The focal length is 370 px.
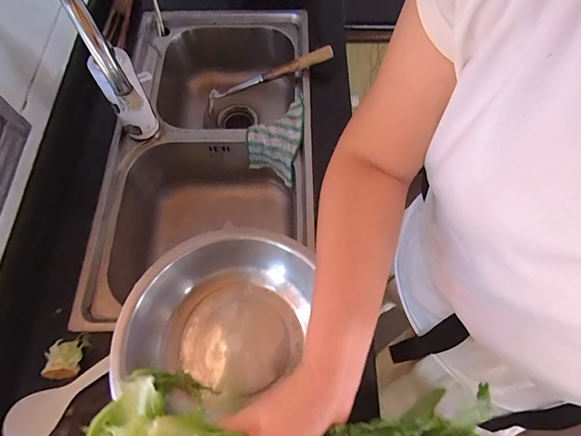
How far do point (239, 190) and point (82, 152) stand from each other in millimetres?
335

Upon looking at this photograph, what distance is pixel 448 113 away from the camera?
285 millimetres

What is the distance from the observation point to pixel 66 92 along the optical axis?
0.719 metres

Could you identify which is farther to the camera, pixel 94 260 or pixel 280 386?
pixel 94 260

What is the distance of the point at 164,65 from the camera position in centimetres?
85.0

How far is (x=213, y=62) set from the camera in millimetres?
900

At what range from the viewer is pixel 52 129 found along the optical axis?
693 mm

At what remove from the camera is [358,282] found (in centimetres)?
33.3

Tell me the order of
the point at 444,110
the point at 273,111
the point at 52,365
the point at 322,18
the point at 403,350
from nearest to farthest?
the point at 444,110 → the point at 52,365 → the point at 403,350 → the point at 273,111 → the point at 322,18

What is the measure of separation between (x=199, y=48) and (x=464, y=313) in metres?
0.816

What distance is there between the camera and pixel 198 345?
1.867 ft

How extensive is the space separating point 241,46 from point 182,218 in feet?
1.472

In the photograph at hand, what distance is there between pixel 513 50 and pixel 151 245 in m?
0.752

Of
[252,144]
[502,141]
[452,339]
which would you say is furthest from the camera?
[252,144]

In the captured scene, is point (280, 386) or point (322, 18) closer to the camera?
point (280, 386)

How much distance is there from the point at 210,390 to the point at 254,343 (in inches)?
3.55

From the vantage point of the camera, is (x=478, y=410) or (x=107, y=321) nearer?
(x=478, y=410)

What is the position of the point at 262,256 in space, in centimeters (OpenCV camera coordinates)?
(-4.5, 6.3, 59.6)

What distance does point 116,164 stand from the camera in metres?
0.714

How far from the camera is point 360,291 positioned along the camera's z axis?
0.332 meters

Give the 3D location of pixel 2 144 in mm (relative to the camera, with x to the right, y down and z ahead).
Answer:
(-451, -116, 579)

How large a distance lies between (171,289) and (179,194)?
1.093ft

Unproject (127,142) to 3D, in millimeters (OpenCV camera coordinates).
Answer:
(-321, -149, 724)
